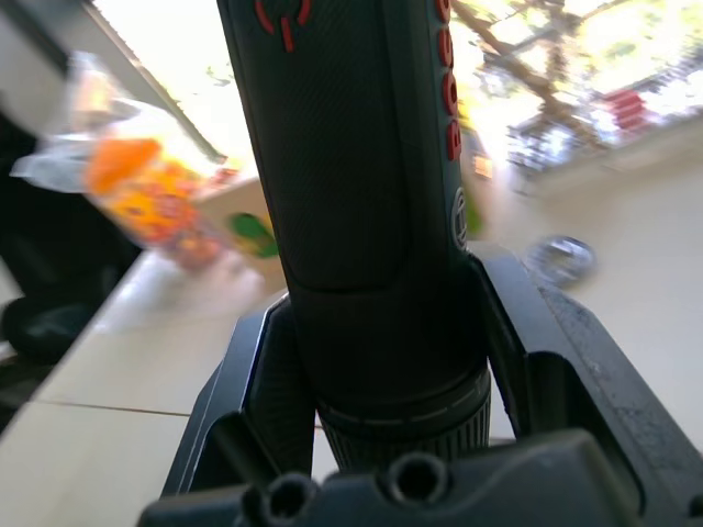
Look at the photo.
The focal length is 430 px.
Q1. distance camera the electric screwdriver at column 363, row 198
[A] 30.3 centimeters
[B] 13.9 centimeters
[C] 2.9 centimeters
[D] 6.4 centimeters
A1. [D]

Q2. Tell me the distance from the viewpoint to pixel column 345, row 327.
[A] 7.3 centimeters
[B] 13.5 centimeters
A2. [A]

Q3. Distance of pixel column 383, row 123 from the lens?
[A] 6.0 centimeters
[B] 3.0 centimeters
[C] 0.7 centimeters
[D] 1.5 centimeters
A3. [A]

